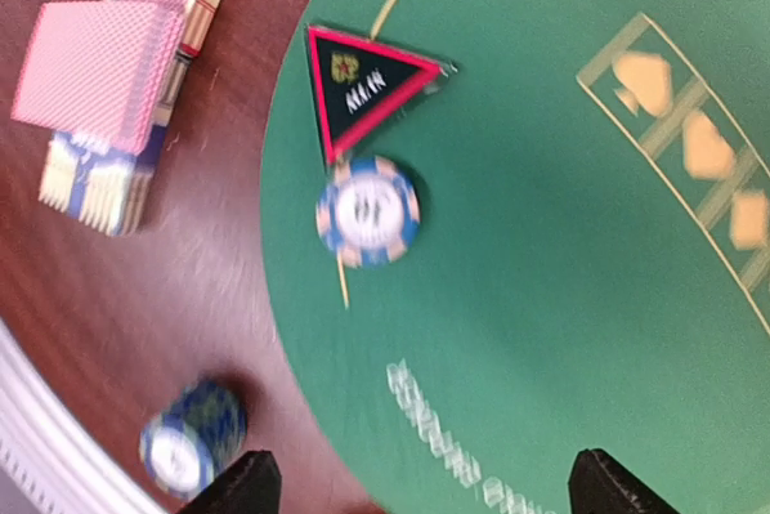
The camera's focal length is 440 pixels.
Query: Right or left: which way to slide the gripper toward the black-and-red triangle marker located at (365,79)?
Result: left
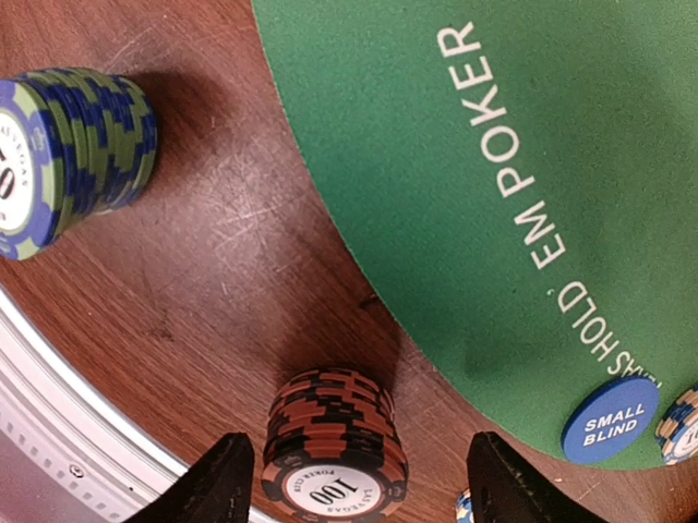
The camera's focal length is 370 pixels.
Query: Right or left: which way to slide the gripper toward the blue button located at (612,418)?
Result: right
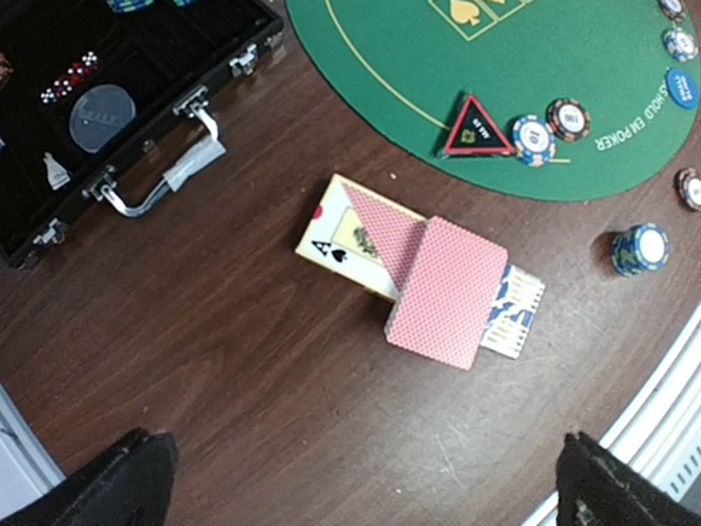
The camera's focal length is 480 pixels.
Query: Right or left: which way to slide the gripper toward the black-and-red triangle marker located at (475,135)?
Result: right
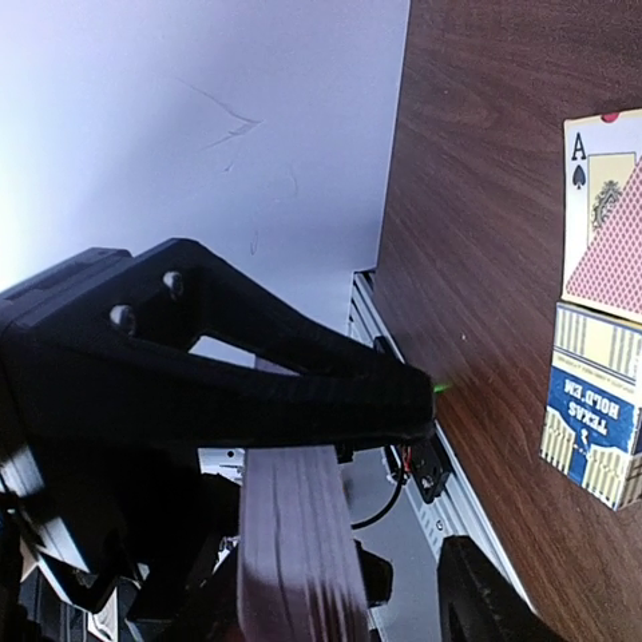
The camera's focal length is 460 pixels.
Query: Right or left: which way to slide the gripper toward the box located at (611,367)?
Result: right
